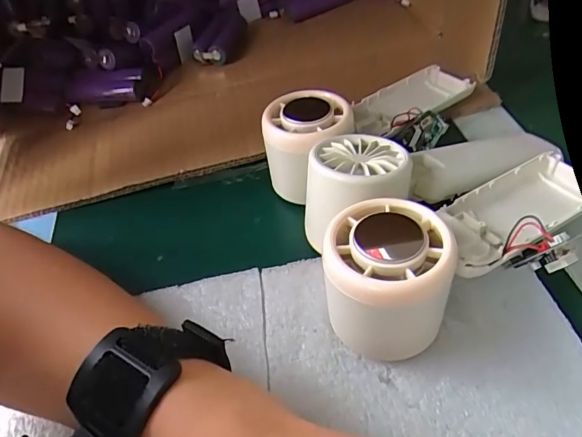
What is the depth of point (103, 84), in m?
0.39
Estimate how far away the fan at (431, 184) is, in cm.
27.5
